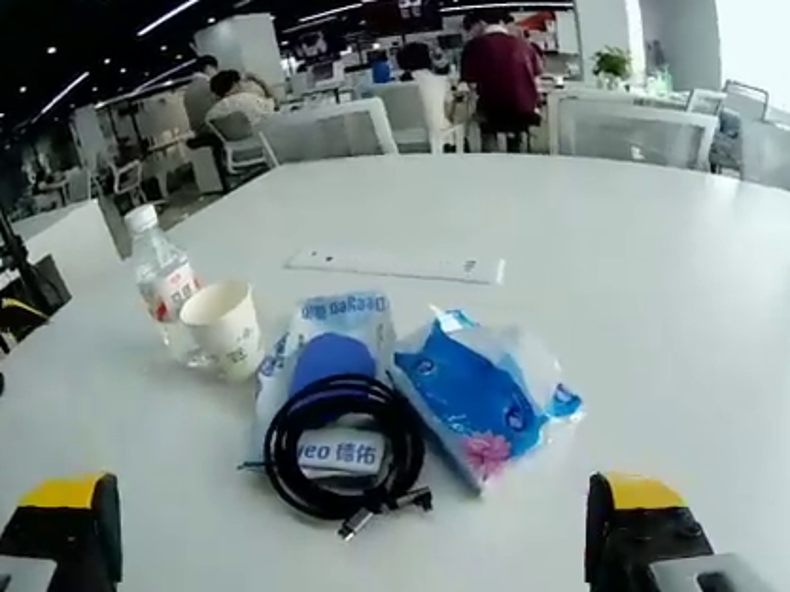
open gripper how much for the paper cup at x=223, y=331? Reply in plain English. Measured across, the paper cup at x=223, y=331 comes to 6.4 centimeters.
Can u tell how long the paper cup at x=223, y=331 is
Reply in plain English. The maximum extent of the paper cup at x=223, y=331 is roughly 10.2 centimeters.
